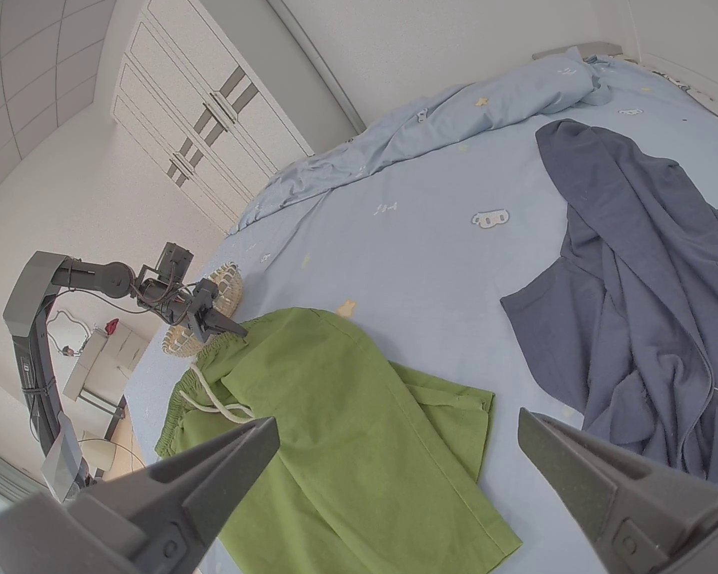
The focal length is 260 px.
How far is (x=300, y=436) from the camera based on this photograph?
24.2 centimetres

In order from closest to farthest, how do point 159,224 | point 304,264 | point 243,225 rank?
point 304,264 → point 243,225 → point 159,224

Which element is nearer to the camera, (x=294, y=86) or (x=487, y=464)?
(x=487, y=464)

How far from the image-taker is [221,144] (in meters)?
1.526

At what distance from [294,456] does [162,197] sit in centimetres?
290.5

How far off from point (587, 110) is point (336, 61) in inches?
61.35

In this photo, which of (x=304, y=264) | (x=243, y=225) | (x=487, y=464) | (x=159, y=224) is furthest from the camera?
(x=159, y=224)

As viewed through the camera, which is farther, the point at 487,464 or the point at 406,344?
the point at 406,344

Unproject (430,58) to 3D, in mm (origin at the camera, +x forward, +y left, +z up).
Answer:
(1123, -357, 1279)

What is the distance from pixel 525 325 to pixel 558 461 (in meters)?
0.173

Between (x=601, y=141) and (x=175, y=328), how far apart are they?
96.0cm

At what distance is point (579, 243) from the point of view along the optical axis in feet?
0.693

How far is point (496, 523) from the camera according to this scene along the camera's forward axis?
4.46 inches

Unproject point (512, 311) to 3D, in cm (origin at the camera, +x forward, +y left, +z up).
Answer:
(21.8, -14.5, -2.3)

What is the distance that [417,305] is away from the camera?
0.978ft

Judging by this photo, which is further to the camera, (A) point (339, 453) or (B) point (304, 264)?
(B) point (304, 264)

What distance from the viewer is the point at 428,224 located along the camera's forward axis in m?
0.386

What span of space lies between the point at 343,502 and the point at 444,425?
11.0cm

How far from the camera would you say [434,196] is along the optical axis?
433mm

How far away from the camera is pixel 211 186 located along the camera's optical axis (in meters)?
1.914

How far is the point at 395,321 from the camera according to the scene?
0.986ft

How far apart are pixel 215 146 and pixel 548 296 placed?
2.036 m

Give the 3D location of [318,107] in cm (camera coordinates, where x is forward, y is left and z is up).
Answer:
(140.5, 27.0, 108.8)
